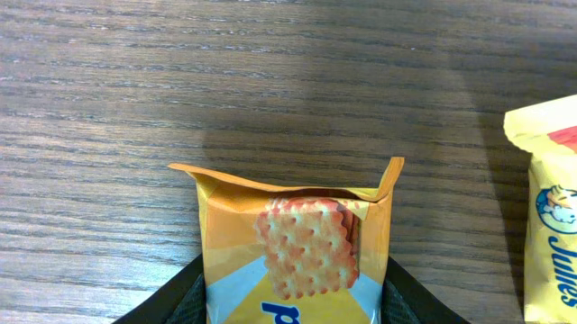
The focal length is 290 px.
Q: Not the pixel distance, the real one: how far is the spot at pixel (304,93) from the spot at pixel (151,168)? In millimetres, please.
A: approx. 57 millimetres
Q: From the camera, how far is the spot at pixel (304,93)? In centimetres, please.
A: approx. 9.8 centimetres
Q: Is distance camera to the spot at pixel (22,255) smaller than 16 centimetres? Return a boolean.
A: true
